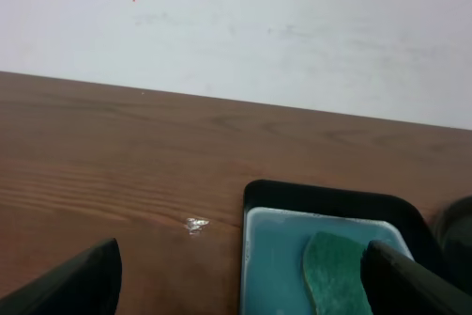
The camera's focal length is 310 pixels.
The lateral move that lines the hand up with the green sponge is 80 millimeters to the right.
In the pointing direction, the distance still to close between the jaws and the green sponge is 130 millimeters.
